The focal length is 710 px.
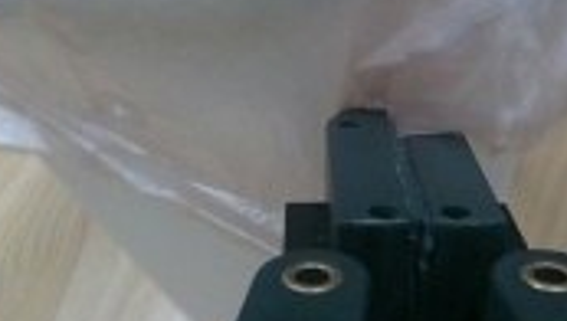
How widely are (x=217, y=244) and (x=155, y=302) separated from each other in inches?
3.21

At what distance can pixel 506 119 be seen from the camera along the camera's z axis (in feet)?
0.439

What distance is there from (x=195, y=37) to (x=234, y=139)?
0.100ft

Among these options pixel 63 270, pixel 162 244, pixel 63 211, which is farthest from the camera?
pixel 63 211

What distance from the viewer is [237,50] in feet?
0.315

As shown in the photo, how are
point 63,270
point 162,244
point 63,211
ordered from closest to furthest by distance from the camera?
point 162,244, point 63,270, point 63,211

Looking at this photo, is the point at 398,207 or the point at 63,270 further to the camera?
the point at 63,270

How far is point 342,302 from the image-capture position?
7.0 centimetres

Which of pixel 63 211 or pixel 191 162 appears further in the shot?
pixel 63 211

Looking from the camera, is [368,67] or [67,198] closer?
[368,67]

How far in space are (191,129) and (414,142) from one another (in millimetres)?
37

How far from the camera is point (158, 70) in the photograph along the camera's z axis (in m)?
0.100

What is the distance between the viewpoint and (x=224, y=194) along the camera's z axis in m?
0.143

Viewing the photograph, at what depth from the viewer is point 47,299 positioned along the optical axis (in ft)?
0.873

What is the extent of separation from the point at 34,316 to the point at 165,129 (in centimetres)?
17.0

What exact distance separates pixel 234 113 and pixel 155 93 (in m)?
0.013

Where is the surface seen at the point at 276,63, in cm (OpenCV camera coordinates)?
(-0.1, -1.3, 10.0)

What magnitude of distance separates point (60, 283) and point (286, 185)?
0.159 m

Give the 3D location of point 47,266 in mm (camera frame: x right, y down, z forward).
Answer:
(-89, 40, 277)

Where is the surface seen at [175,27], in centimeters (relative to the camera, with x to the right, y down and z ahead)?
(-1.4, -1.7, 9.2)

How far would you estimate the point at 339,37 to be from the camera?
9.9cm

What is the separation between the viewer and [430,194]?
90mm

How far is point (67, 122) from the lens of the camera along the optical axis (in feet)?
0.416
